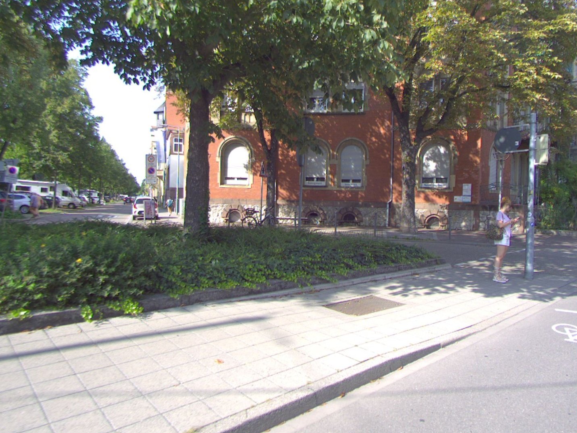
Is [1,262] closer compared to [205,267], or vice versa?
[1,262]

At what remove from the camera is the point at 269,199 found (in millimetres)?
19543

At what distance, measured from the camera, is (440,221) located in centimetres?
2112

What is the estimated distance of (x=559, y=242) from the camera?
15.6 m

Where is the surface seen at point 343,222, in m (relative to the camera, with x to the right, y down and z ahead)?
(3.06, 0.33, 22.27)

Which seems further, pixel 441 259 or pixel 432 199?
pixel 432 199

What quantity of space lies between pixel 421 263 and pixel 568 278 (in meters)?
3.17

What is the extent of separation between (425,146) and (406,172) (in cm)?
380

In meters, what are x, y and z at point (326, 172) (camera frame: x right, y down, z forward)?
(2.18, -2.39, 22.55)

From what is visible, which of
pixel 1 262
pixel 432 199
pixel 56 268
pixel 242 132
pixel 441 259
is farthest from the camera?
pixel 242 132

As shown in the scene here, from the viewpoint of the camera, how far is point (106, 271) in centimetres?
475

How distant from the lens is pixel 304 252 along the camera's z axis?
23.7ft

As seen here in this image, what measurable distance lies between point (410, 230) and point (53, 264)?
52.9 ft

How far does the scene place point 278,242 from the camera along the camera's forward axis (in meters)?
7.56

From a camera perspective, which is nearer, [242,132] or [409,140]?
[409,140]

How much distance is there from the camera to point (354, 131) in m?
22.1

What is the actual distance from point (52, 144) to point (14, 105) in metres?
4.29

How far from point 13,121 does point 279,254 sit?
43.0 m

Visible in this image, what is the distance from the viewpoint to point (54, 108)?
33795mm

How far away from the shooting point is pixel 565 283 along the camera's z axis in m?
8.19

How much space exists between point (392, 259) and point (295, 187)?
1445 centimetres

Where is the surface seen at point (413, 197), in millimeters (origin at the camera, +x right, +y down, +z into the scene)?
(5723, -850, 18265)

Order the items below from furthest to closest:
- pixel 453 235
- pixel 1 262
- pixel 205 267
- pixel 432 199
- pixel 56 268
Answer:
pixel 432 199, pixel 453 235, pixel 205 267, pixel 56 268, pixel 1 262
